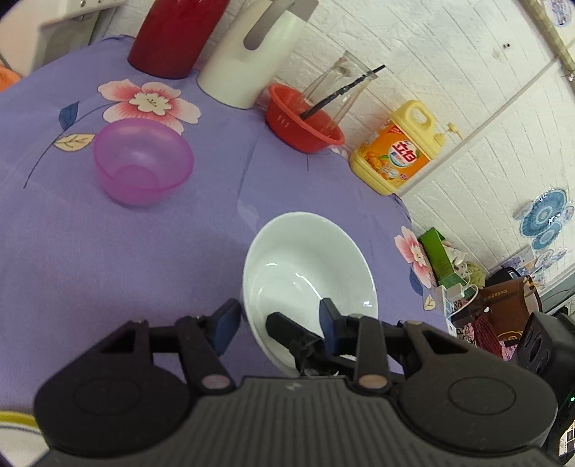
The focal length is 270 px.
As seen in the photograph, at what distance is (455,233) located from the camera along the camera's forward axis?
0.94 m

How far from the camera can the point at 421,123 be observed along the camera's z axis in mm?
536

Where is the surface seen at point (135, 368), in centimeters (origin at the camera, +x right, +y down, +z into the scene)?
(-4.4, 3.5, 5.7)

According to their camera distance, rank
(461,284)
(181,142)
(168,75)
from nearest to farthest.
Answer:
(181,142) → (168,75) → (461,284)

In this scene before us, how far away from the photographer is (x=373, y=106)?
58.4 cm

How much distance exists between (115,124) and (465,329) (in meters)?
1.08

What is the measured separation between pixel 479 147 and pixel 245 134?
68.8cm

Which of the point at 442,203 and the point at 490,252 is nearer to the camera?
the point at 442,203

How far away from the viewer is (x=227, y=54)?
1.193 feet

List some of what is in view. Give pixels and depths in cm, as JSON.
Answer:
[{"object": "white bowl", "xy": [309, 273], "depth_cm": 20.7}, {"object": "translucent purple bowl", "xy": [142, 162], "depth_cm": 24.3}, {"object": "purple flowered tablecloth", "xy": [108, 259], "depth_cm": 17.7}]

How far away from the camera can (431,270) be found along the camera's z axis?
82.0 cm

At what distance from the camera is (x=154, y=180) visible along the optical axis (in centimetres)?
24.3

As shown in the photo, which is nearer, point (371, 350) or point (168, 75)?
point (371, 350)

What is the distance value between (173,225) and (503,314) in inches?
46.31

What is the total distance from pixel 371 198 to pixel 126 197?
516 mm

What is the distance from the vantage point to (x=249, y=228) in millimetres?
301

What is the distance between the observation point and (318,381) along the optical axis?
6.0 cm

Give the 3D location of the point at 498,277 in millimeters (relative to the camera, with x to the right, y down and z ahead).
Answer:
(1087, 205, 1130)
